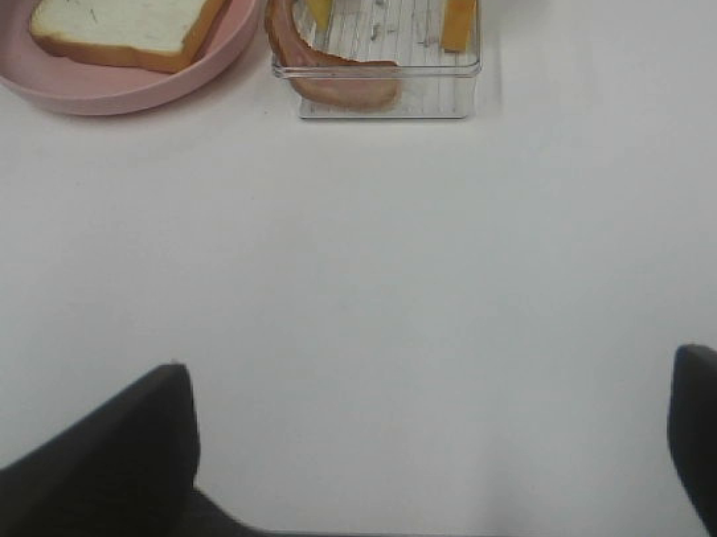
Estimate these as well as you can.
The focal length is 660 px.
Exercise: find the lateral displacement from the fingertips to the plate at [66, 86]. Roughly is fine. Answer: left 24 cm
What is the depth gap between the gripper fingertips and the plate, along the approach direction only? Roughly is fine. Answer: 37 cm
